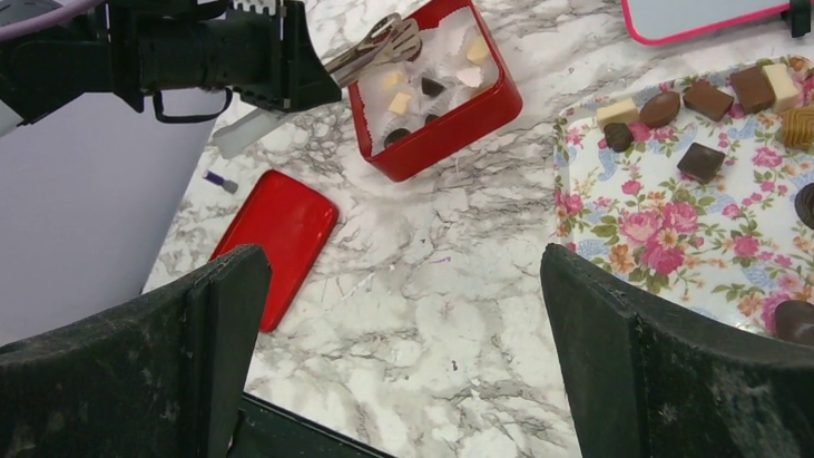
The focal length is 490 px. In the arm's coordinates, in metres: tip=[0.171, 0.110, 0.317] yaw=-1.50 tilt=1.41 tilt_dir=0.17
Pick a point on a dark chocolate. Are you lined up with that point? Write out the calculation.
Dark chocolate: pixel (804, 324)
Going straight down, the gripper lands at: (613, 382)
Offset right in the picture ≈ 0.130 m
Offset up in the picture ≈ 0.022 m
Picture right, in the arm's axes = (cos(yaw), sin(yaw)) = (cos(-1.50), sin(-1.50)) = (0.071, -0.997)
Picture up, in the arm's axes = (-sin(yaw), cos(yaw)) = (0.997, 0.071)
Move = offset right · picture right + offset up · picture up = 0.130 · (0.071, -0.997) + 0.022 · (0.997, 0.071) = (0.031, -0.128) m
Target = tip + move = (0.171, 0.110) + (0.031, -0.128) = (0.202, -0.018) m
Length of the move = √(0.031² + (-0.128)²) = 0.132 m
Lined up (within 0.02 m)? 0.132 ≥ 0.02, so no
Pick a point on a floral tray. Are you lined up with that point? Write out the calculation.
Floral tray: pixel (709, 243)
Going straight down, the gripper lands at: (613, 382)
Offset right in the picture ≈ 0.093 m
Offset up in the picture ≈ 0.096 m
Picture right, in the arm's axes = (cos(yaw), sin(yaw)) = (cos(-1.50), sin(-1.50)) = (0.071, -0.997)
Picture up, in the arm's axes = (-sin(yaw), cos(yaw)) = (0.997, 0.071)
Move = offset right · picture right + offset up · picture up = 0.093 · (0.071, -0.997) + 0.096 · (0.997, 0.071) = (0.102, -0.086) m
Target = tip + move = (0.171, 0.110) + (0.102, -0.086) = (0.273, 0.024) m
Length of the move = √(0.102² + (-0.086)²) = 0.133 m
Lined up (within 0.02 m)? 0.133 ≥ 0.02, so no
